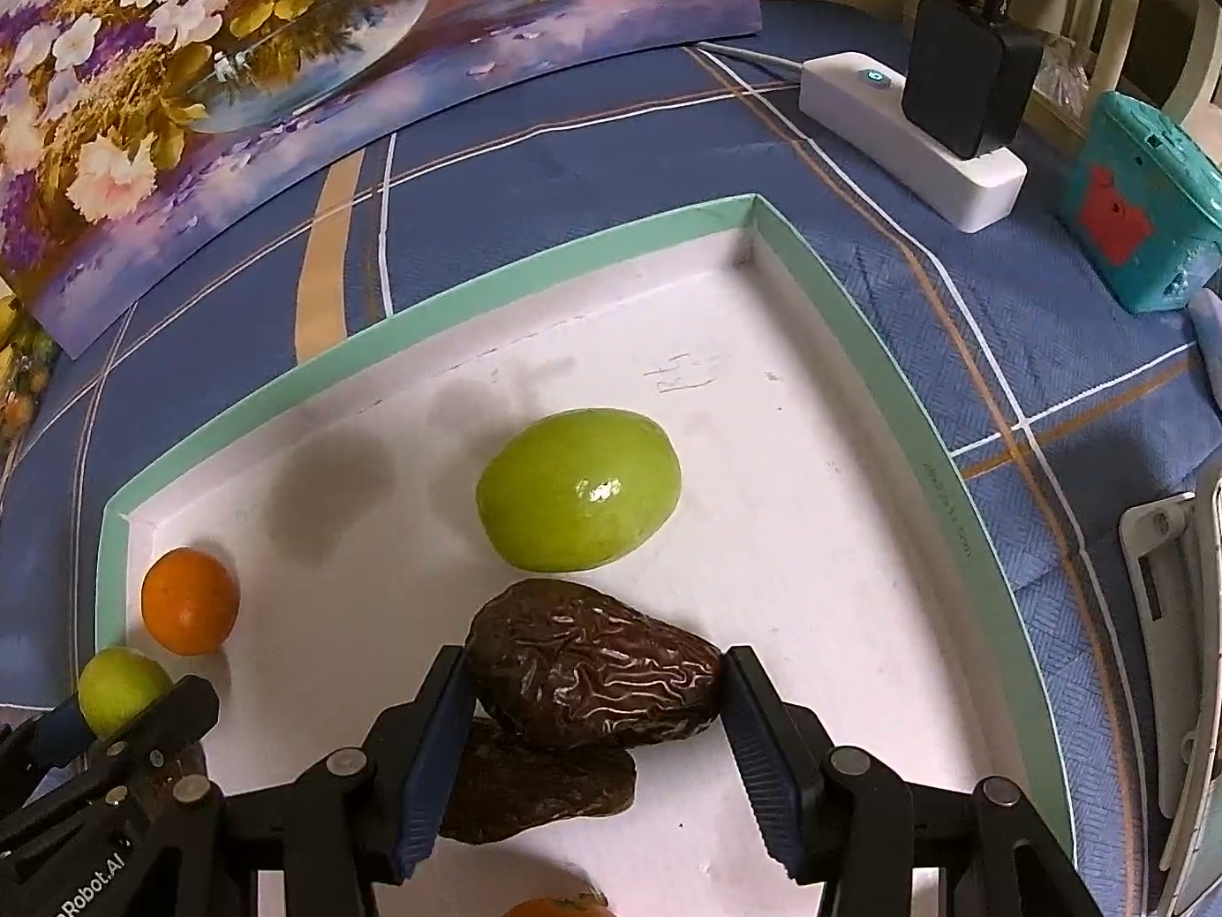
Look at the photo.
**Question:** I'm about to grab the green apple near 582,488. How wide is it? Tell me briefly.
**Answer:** Maybe 1.9 inches.

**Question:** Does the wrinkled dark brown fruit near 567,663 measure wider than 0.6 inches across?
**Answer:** Yes.

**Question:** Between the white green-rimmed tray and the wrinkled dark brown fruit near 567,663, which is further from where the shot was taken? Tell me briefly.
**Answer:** The white green-rimmed tray is the more distant one.

